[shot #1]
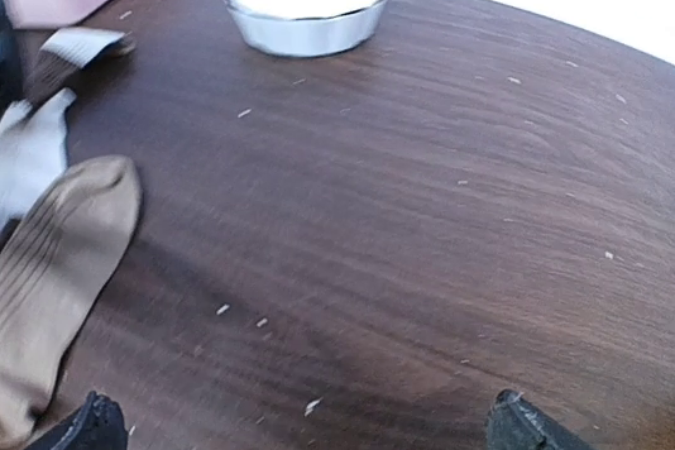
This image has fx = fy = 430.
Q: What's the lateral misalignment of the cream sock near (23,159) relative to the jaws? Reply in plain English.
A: Looks like 0.22 metres to the left.
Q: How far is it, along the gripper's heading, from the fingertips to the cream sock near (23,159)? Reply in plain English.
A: 0.21 metres from the fingertips.
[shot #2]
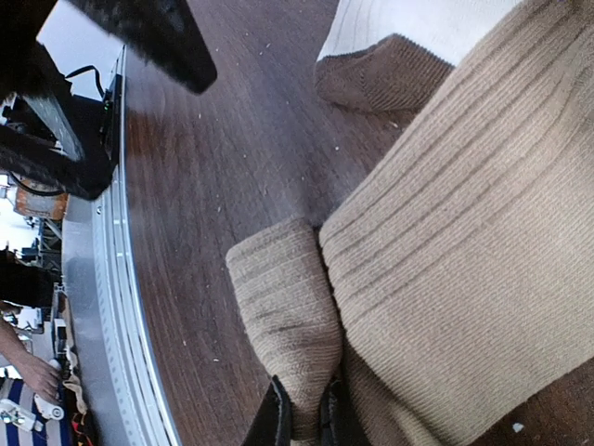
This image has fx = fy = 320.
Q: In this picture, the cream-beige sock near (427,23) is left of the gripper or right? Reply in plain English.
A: Right, judging by the image.
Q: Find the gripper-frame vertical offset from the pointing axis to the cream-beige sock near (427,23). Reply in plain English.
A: 0.11 metres up in the wrist view.
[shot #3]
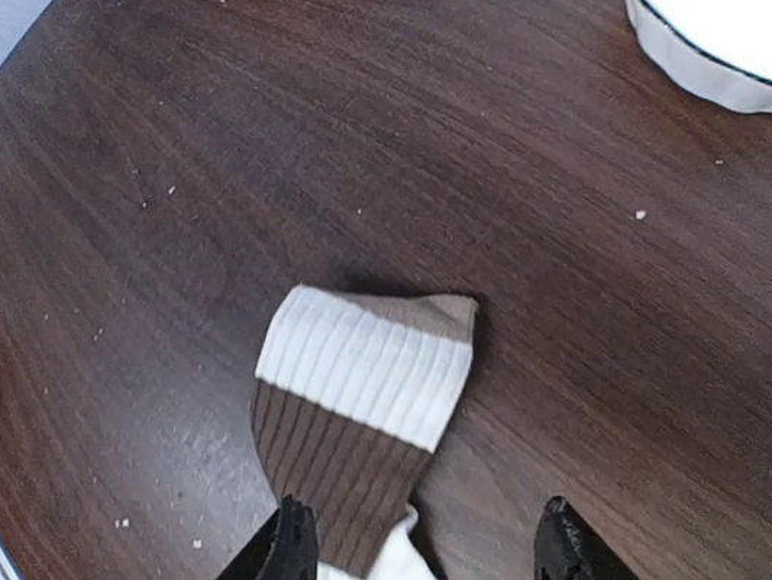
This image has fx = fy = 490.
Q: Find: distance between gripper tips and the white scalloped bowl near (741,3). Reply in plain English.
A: Estimated at 0.28 metres.
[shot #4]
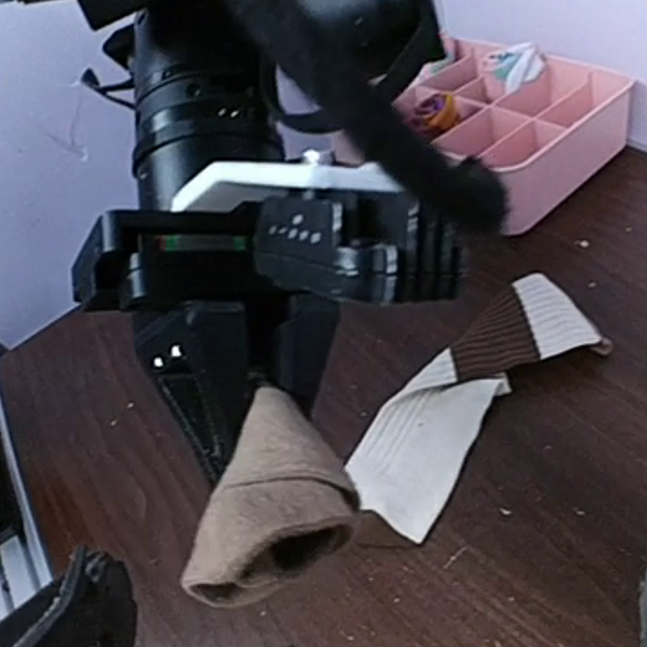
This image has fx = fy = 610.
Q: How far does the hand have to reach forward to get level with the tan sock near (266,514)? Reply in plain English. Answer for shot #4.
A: Approximately 0.04 metres.
